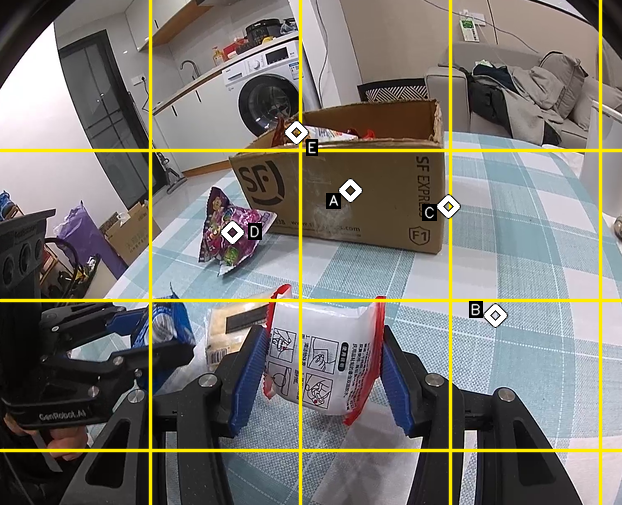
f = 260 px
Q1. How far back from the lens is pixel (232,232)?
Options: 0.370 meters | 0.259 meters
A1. 0.259 meters

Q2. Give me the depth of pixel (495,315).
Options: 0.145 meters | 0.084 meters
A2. 0.145 meters

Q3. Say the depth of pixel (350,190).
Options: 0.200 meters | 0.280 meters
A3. 0.200 meters

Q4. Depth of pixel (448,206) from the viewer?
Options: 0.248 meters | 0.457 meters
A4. 0.248 meters

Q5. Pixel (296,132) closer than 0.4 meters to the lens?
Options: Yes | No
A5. Yes

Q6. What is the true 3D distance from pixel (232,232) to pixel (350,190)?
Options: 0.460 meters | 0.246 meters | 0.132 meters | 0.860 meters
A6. 0.132 meters

